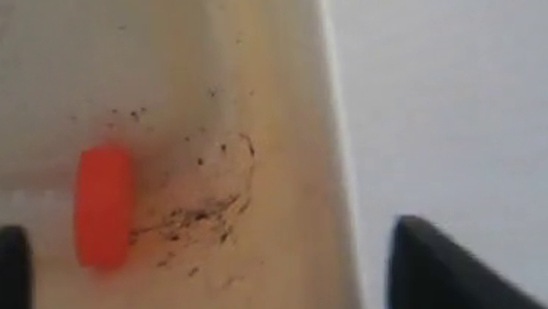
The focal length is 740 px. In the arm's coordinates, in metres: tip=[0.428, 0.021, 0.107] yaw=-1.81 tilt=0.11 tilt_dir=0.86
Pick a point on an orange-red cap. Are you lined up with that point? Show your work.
Orange-red cap: pixel (105, 205)
Spot straight below the gripper: (238, 78)
Error right in the image ≈ -0.038 m
Error up in the image ≈ -0.038 m
Image right, in the arm's axes = (cos(yaw), sin(yaw)) = (cos(-1.81), sin(-1.81)) = (-0.237, -0.972)
Image up, in the arm's axes = (-sin(yaw), cos(yaw)) = (0.972, -0.237)
Move = error right × image right + error up × image up = -0.038 × (-0.237, -0.972) + (-0.038) × (0.972, -0.237) = (-0.028, 0.046) m
Goal = tip + move = (0.428, 0.021) + (-0.028, 0.046) = (0.400, 0.067) m
Length of the move = √((-0.028)² + 0.046²) = 0.054 m
Lined up (within 0.02 m)? 0.054 ≥ 0.02, so no
